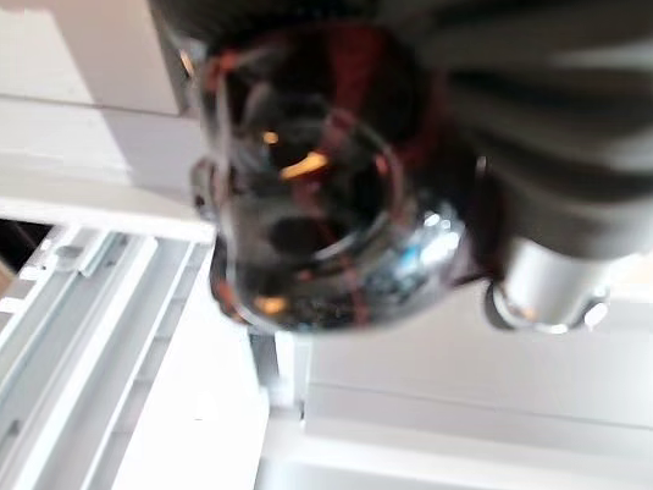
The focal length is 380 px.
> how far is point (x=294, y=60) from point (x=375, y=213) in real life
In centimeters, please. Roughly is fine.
3 centimeters
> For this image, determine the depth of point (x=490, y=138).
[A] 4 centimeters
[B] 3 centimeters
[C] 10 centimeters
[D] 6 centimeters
D
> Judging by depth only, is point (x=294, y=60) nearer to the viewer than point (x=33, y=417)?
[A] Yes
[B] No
A
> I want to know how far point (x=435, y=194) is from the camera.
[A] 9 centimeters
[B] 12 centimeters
A
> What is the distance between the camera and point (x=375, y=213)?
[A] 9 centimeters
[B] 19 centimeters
A
